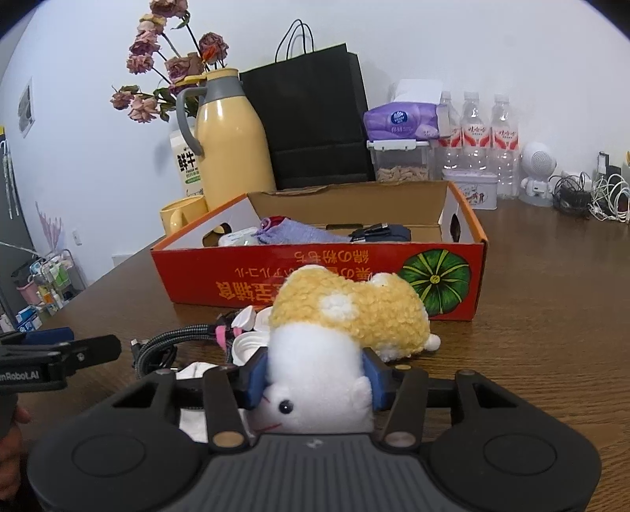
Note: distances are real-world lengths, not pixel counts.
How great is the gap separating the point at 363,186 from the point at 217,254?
245 millimetres

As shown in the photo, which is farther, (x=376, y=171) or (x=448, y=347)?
(x=376, y=171)

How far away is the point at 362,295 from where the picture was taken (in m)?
0.151

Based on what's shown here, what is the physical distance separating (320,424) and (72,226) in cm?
178.2

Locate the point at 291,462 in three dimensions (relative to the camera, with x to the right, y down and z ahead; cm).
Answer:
(-0.5, 3.5, 4.9)

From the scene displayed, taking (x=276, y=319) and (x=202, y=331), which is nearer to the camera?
(x=276, y=319)

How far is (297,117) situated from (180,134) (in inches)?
10.84

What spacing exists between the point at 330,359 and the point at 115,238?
1341mm

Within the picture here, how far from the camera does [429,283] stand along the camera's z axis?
0.678 ft

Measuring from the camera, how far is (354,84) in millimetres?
440

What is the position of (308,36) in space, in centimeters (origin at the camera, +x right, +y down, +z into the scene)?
(-1.7, -56.0, 48.5)

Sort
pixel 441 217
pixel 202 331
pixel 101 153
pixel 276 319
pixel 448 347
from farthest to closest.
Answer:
pixel 101 153
pixel 441 217
pixel 202 331
pixel 448 347
pixel 276 319

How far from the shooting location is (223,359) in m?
0.224

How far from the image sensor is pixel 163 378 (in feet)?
0.264

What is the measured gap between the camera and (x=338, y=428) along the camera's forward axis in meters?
0.098

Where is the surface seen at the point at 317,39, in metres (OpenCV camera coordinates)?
(0.003, -0.546, 0.486)

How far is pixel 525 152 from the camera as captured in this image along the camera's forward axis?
0.432 meters

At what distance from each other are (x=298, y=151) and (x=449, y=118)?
0.313 m

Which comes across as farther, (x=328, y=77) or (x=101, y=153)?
(x=101, y=153)

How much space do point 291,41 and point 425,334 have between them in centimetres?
69.0

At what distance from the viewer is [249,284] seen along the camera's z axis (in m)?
0.262

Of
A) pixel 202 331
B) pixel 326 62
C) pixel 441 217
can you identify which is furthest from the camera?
pixel 326 62

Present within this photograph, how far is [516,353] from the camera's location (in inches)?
6.84
